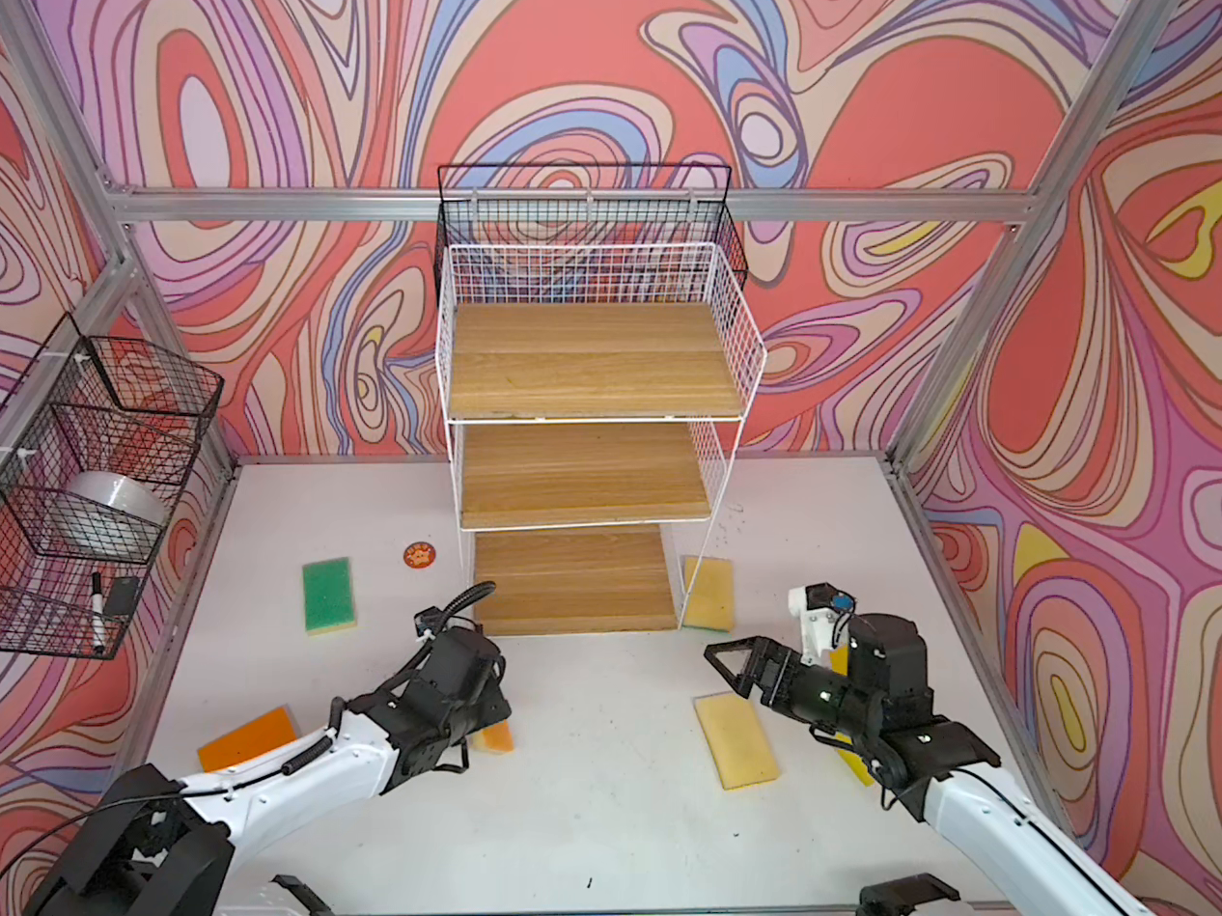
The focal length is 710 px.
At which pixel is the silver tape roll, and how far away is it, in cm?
(112, 501), 74.0 cm
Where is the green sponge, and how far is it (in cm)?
(327, 584), 104.8 cm
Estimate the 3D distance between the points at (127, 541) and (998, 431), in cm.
117.0
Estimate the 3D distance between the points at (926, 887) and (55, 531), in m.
0.934
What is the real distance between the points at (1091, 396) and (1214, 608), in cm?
28.4
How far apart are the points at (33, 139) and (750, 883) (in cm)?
117.7
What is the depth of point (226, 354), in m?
1.107
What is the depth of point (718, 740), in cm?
89.1
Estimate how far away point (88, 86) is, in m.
0.822
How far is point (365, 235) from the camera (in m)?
0.978
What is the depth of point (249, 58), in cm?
81.6
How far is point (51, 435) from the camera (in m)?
0.780
